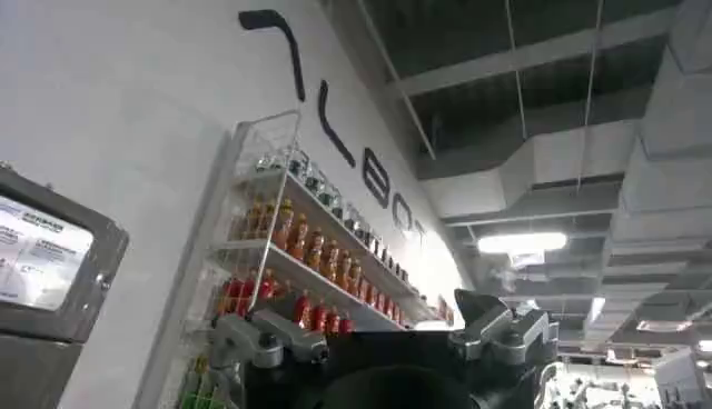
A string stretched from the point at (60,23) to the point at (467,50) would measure 0.520 m.
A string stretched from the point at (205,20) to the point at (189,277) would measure 0.216 m.
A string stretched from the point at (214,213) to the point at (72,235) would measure 0.204 m.
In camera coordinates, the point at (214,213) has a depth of 0.298 m.
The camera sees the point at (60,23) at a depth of 0.215 m.
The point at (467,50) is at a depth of 0.577 m.
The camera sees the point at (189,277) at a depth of 0.277 m.
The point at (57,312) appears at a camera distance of 0.093 m.
